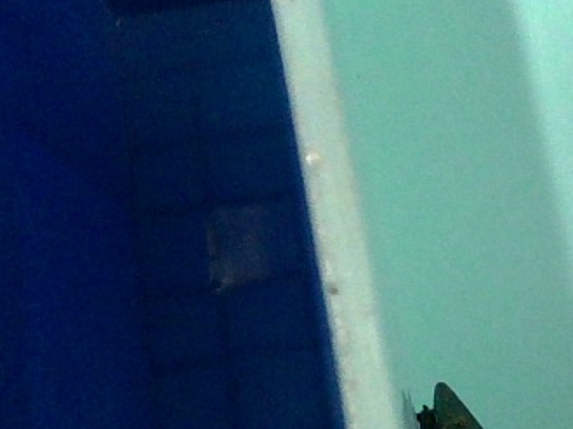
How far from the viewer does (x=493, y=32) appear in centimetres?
16.1

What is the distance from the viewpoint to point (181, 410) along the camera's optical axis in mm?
261

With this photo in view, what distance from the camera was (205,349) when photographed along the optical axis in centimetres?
26.6

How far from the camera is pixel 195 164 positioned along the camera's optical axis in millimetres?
287

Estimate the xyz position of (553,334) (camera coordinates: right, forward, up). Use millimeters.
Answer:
(57, 146, -26)

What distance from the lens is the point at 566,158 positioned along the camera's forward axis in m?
0.154

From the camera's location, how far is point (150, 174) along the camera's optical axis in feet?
0.935

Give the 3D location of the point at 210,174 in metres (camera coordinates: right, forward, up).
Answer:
(-0.029, 0.285, 0.015)

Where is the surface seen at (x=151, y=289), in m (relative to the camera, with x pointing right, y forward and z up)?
(-0.050, 0.271, -0.029)

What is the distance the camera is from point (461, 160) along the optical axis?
0.156 metres

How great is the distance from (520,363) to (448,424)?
0.068 m

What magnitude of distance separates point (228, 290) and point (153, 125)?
0.074m

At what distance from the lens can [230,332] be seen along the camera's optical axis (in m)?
0.267

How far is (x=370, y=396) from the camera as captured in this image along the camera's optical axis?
7.0 cm
